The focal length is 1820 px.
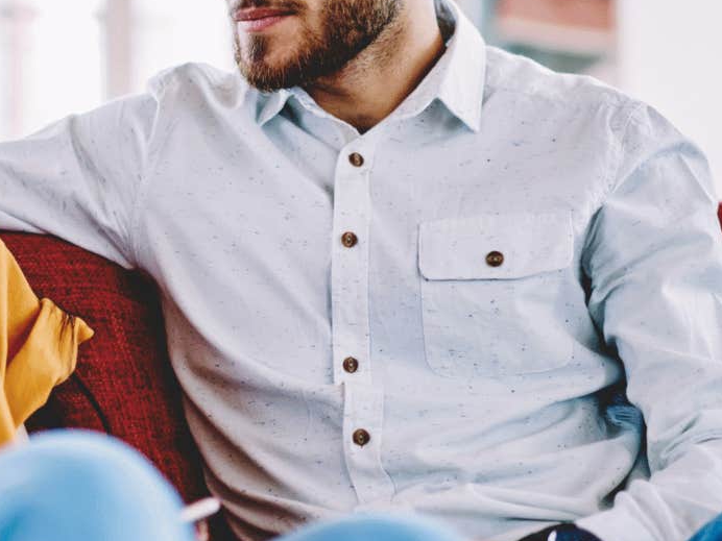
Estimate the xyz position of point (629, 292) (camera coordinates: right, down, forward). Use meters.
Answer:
(0.25, 0.02, 1.73)

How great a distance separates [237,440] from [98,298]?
0.66 feet

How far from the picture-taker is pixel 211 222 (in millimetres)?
1766

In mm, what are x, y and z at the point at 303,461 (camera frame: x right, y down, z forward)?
(-55, 179, 1713)

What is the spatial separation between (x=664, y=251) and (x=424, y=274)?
0.22m

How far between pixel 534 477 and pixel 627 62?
102 inches

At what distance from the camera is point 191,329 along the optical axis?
5.80ft

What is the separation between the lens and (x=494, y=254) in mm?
1748

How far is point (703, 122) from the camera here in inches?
167

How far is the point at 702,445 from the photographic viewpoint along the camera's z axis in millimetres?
1618

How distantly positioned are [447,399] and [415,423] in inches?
1.5

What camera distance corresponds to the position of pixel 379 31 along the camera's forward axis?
73.5 inches

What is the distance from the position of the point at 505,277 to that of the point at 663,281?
0.47 ft

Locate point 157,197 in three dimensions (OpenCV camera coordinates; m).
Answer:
(-0.20, -0.07, 1.79)

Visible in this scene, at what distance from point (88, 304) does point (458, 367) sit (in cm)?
36

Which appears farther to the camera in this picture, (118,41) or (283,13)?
(118,41)

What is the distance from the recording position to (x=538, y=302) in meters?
1.76

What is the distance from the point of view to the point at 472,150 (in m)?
1.82

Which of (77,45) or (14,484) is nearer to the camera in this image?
(14,484)

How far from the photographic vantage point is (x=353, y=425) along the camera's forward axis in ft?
5.57

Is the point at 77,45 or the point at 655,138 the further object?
the point at 77,45

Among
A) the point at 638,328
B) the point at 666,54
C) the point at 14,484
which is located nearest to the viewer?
the point at 14,484

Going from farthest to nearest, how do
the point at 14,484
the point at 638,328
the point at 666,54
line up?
the point at 666,54 > the point at 638,328 > the point at 14,484
